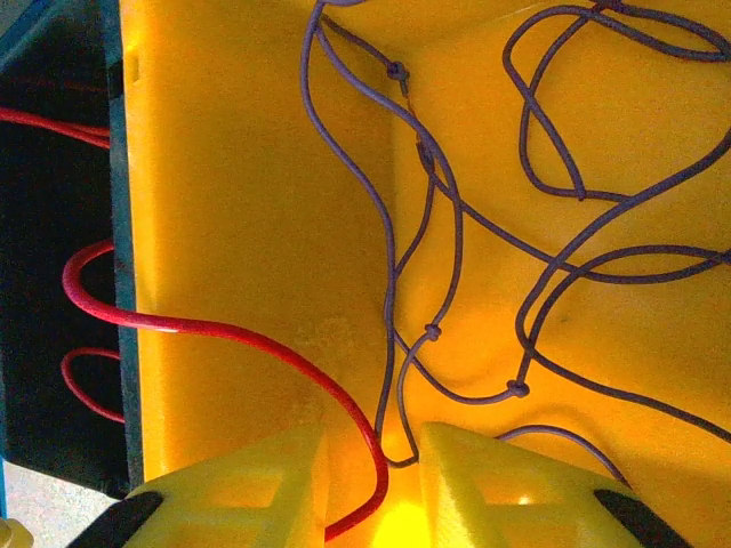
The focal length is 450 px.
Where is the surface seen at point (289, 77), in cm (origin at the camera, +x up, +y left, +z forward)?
(4.7, 1.8, 10.4)

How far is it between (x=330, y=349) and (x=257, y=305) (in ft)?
0.09

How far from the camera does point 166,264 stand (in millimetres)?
83

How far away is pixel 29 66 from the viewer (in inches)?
5.33

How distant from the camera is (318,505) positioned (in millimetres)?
77

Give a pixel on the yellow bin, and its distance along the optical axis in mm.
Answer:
(251,171), 97 mm

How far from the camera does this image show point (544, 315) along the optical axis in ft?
0.35

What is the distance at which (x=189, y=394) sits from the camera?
0.09 meters

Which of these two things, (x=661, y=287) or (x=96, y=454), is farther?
(x=96, y=454)

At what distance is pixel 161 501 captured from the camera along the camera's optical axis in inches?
2.41

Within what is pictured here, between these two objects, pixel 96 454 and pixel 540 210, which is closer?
pixel 540 210

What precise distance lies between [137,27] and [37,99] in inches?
4.22

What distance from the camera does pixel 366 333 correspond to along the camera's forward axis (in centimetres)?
12.8

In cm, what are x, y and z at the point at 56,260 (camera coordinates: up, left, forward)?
(0.7, 12.1, 17.3)

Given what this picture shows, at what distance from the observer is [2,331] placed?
6.31 inches

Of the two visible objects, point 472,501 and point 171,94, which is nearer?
point 472,501

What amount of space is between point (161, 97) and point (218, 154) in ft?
0.05

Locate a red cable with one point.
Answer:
(229,330)

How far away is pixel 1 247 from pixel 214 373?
0.13 m
